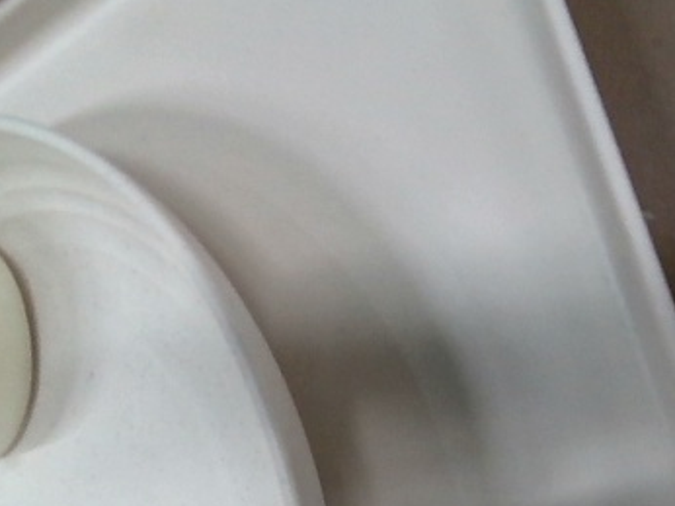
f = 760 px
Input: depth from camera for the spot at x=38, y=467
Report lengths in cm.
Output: 20.6 cm
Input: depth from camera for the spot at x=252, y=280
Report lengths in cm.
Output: 17.0 cm
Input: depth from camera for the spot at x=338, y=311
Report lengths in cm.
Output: 15.7 cm
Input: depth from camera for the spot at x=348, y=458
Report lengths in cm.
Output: 15.8 cm
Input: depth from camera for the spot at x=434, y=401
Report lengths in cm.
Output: 14.7 cm
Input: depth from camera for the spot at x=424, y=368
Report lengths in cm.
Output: 14.8 cm
